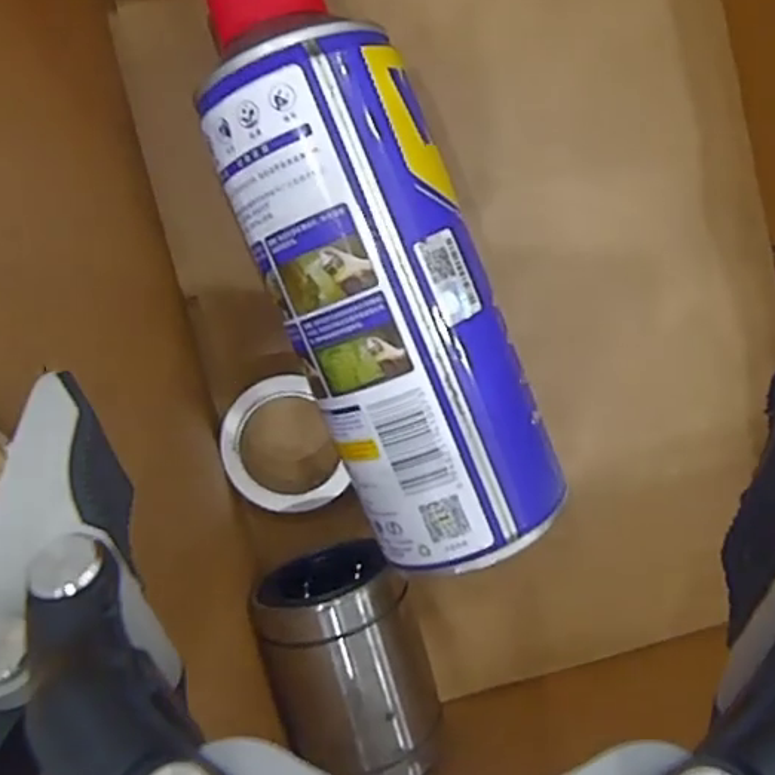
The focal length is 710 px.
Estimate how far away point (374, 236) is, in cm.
19.3
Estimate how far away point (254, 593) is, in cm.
23.6
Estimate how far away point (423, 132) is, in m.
0.206
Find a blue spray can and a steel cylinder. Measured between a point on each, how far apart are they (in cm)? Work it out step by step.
Blue spray can: pixel (376, 276), depth: about 19.4 cm
Steel cylinder: pixel (352, 661), depth: about 21.8 cm
Offset in the image plane: about 11.7 cm
Depth offset = 21.8 - 19.4 = 2.4 cm
Total distance = sqrt(offset in the image plane^2 + depth offset^2) = sqrt(11.7^2 + 2.4^2) = 11.9 cm
